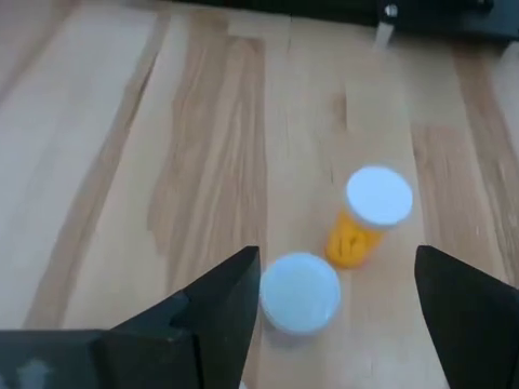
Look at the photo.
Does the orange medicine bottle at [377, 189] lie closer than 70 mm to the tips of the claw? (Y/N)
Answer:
Y.
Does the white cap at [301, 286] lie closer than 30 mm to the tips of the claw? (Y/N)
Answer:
Y.
